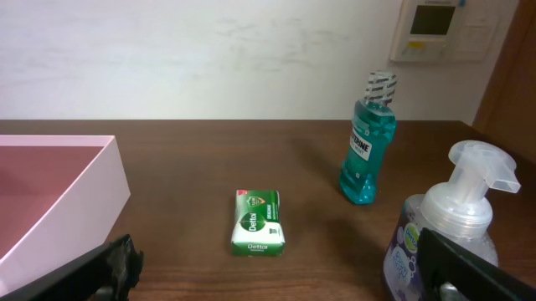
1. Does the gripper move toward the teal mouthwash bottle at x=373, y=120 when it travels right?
yep
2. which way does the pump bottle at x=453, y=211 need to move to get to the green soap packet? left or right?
left
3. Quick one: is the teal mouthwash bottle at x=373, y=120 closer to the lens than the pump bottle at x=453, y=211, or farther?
farther
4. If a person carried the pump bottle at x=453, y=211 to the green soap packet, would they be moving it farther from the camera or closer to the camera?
farther
